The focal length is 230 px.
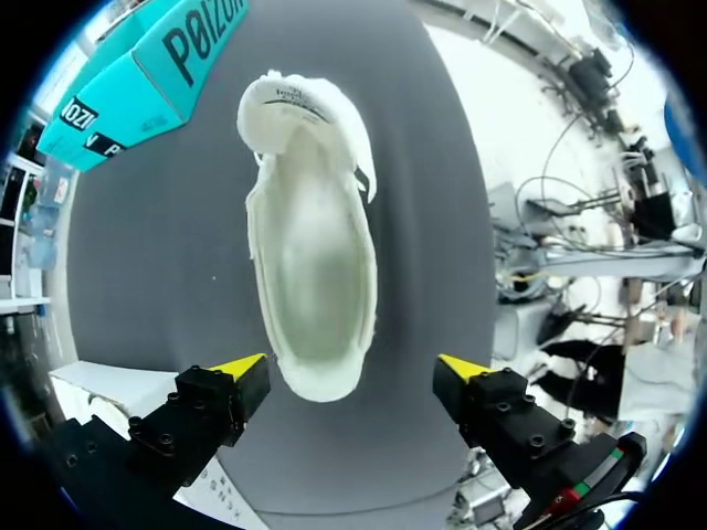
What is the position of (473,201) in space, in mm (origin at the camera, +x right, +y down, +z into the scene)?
(151, -88, 259)

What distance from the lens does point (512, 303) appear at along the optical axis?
866 mm

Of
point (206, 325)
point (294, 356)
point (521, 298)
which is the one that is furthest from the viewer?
point (521, 298)

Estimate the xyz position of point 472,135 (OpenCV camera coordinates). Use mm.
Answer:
(171, -196, 264)

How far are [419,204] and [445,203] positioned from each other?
0.036m

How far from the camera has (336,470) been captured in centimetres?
22.5

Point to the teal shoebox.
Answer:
[138,66]

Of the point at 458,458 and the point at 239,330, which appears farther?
the point at 458,458

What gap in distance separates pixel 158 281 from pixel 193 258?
6.0 centimetres

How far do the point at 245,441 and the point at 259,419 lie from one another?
0.048 m

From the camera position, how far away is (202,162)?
0.693 ft

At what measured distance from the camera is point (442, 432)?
247mm

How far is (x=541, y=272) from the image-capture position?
754 mm

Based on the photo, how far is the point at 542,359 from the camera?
1130 millimetres

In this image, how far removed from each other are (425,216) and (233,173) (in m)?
0.220

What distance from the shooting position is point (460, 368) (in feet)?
0.271

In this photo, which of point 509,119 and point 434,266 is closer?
point 434,266

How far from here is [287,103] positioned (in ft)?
0.250
